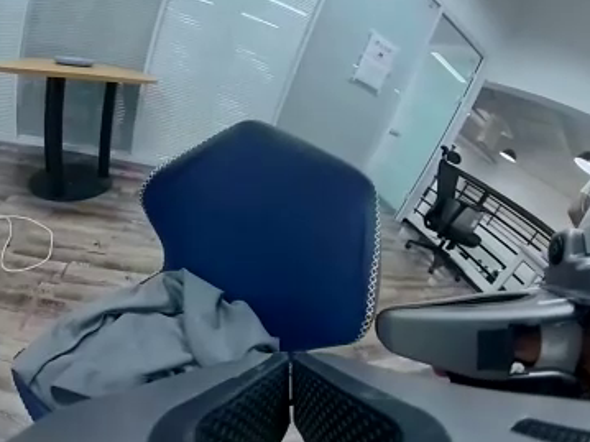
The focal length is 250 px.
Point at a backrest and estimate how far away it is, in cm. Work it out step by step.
Position in the image: (260, 212)
Edges: (228, 297), (326, 153)
Apparent size = √((326 − 228)² + (297 − 153)²) = 174 px
Physical size ≈ 31.0 cm
Distance from the camera = focal length × physical size / apparent size = 250 × 31.0 / 174 = 44.5 cm
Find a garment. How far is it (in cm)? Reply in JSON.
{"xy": [165, 327], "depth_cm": 36.3}
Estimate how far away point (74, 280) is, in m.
0.824
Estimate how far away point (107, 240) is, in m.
1.074
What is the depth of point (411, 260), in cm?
220.6
